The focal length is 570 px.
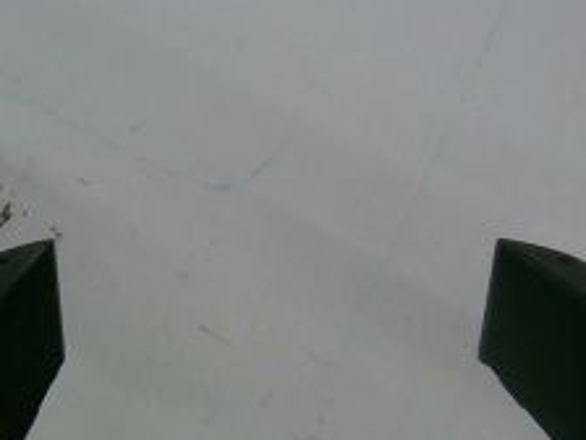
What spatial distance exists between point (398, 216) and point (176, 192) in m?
0.11

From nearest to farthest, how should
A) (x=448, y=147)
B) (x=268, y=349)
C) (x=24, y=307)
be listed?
(x=24, y=307) < (x=268, y=349) < (x=448, y=147)

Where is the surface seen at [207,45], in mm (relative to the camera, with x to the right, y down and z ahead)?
(-47, -95, 310)

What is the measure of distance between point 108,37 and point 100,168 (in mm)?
78

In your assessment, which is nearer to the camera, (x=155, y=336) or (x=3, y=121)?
(x=155, y=336)

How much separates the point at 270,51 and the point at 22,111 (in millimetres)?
142

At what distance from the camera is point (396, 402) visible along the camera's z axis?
0.26 m

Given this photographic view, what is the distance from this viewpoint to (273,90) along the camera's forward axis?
0.30 metres

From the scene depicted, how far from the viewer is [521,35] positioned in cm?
30.5

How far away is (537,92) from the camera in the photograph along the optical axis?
297 mm

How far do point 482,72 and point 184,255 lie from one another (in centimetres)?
17.5

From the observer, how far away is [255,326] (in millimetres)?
273

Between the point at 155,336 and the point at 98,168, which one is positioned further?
the point at 98,168

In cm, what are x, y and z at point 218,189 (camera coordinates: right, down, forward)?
(-3.9, -1.5, 29.0)

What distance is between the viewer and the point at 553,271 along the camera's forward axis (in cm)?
9.1

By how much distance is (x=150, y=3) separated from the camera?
317 mm

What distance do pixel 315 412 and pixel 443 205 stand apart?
115 mm

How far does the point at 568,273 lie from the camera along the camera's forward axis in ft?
0.30

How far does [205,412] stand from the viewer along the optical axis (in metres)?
0.26

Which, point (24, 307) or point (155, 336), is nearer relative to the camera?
point (24, 307)

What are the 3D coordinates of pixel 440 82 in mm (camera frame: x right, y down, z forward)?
(73, -69, 300)

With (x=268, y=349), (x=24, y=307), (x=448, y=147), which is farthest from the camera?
(x=448, y=147)

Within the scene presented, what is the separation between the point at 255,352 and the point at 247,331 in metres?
0.01
